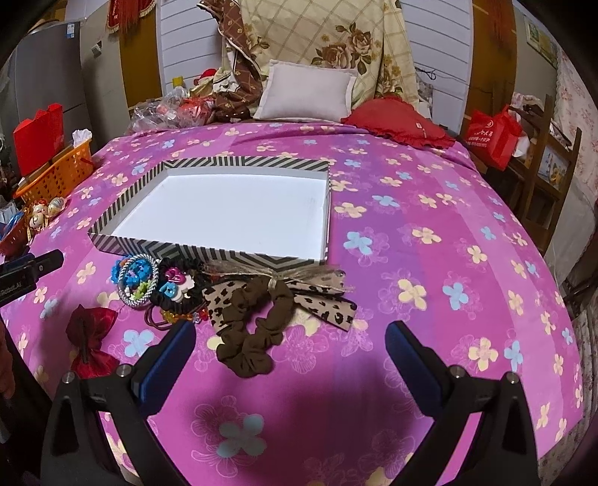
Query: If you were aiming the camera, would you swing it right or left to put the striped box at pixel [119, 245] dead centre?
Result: left
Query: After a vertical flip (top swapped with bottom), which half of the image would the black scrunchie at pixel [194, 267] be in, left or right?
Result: left
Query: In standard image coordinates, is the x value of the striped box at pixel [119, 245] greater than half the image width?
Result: no
